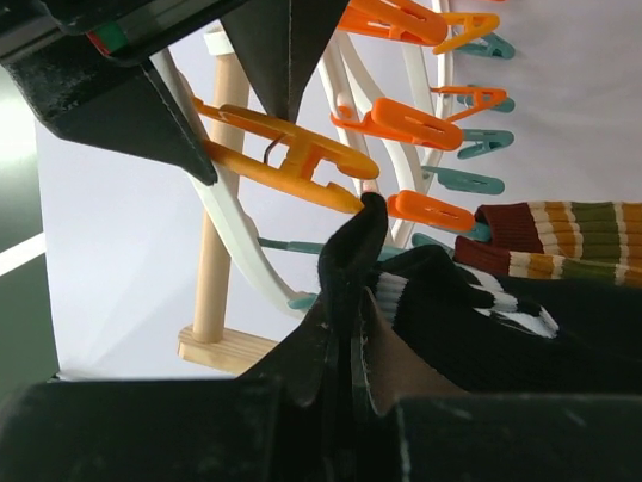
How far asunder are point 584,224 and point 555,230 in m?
0.025

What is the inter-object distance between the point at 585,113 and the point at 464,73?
5.44 inches

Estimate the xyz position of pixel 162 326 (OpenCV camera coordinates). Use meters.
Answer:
(-0.248, 0.134, 0.745)

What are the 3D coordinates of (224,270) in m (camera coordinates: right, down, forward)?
(-0.086, 0.026, 0.427)

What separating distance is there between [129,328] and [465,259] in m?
0.609

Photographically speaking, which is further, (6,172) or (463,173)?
(6,172)

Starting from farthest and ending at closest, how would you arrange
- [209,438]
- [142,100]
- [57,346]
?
[57,346]
[142,100]
[209,438]

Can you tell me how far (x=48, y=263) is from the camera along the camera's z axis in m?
0.756

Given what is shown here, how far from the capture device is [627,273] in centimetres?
29.4

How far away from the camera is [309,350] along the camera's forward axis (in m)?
0.092

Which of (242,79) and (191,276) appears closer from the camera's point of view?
(242,79)

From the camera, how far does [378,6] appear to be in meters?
0.231

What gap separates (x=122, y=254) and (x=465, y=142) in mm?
522

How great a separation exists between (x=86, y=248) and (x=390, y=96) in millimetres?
513

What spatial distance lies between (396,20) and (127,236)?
0.575 meters

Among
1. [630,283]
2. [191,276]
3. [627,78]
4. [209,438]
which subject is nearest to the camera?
[209,438]

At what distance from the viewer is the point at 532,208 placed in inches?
14.88

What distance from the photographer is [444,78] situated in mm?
469

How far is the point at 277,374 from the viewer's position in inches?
3.14

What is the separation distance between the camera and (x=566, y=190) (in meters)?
0.522

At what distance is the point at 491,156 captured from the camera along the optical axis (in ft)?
1.736

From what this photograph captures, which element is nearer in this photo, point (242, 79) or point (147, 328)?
point (242, 79)

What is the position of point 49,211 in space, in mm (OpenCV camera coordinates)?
(-408, -44, 717)
